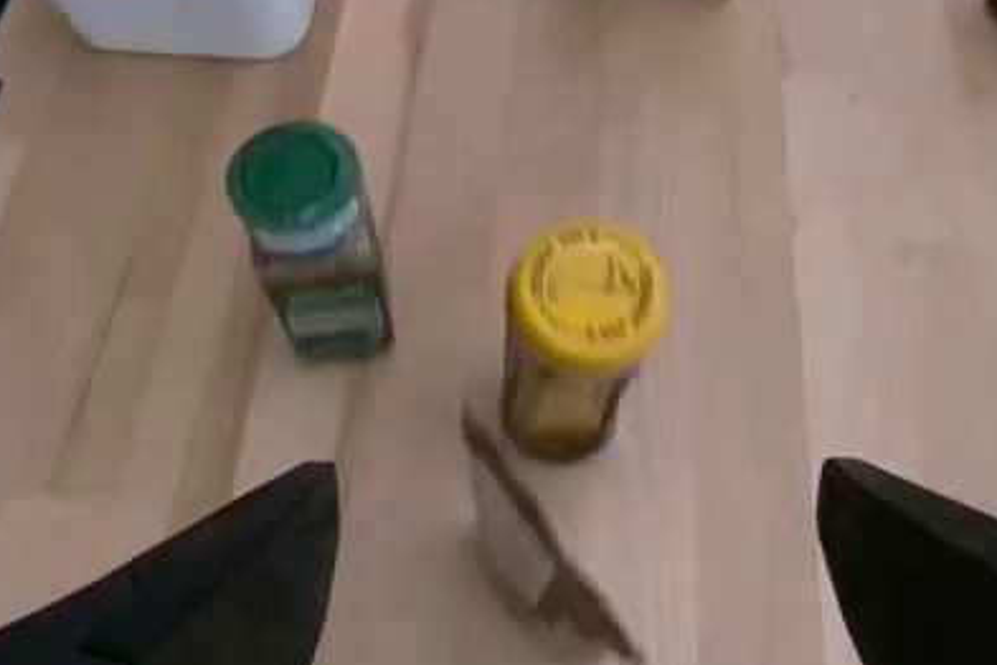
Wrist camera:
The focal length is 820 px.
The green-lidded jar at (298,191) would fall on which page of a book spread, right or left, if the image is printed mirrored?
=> right
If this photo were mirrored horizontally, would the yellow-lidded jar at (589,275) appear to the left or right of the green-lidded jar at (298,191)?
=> left
